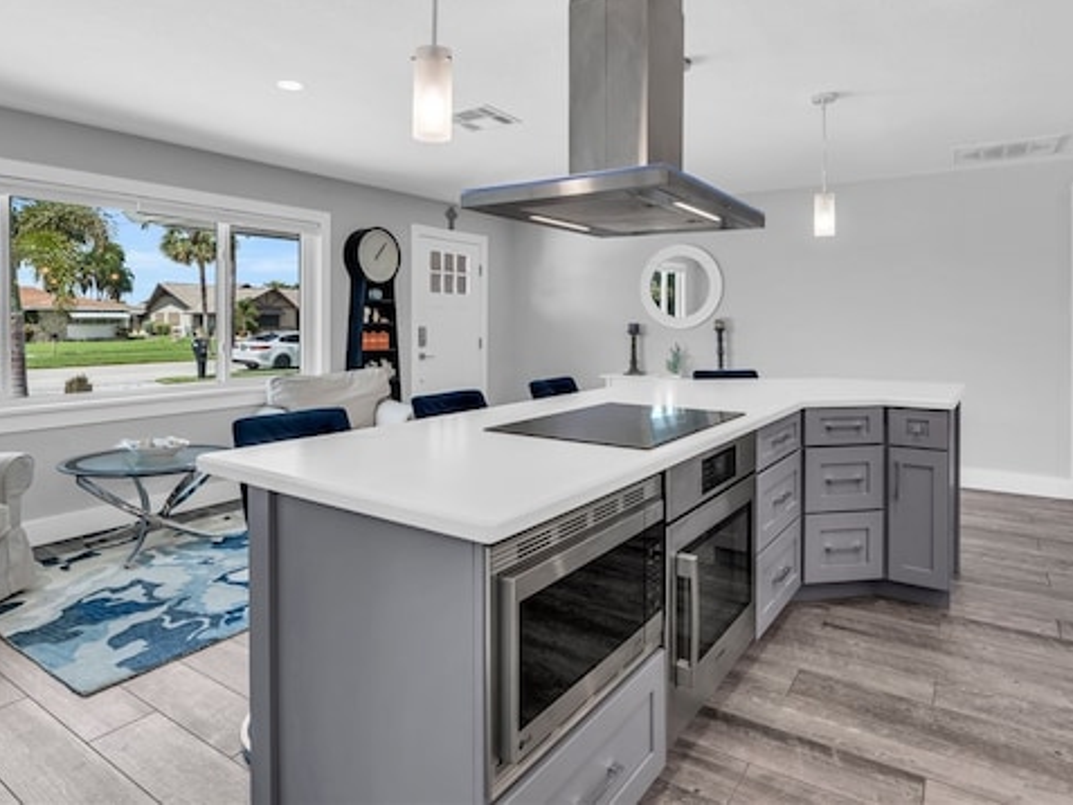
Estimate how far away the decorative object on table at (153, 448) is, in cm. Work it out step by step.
Opposite edges: (119, 447), (189, 442)
Physical size ~ 35.0 cm
Size in pixels = sqrt((189 - 119)**2 + (447 - 442)**2) = 70 px
Focal length ~ 680 px
Distance from the camera = focal length * physical size / size in pixels = 680 * 35.0 / 70 = 340.0 cm
